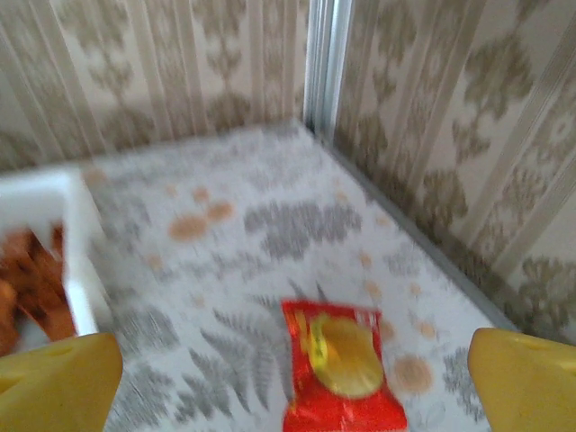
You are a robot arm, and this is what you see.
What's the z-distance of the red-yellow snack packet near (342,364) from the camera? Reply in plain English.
The depth of the red-yellow snack packet near (342,364) is 24.4 cm.
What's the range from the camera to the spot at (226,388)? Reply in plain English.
The z-distance from the camera to the spot at (226,388) is 25.8 cm.
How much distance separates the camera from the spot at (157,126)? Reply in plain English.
The camera is separated from the spot at (157,126) by 48.7 cm.
